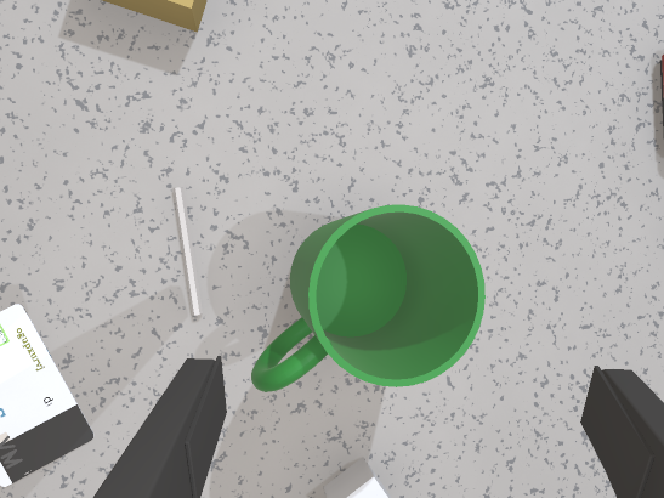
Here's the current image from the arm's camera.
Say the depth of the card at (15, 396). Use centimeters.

Around 30.4 centimeters.

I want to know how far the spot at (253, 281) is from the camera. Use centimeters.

Its depth is about 32.2 centimeters.

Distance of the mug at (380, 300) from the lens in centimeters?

Somewhere near 32.9 centimeters.

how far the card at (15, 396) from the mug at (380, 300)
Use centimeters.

20.9 centimeters

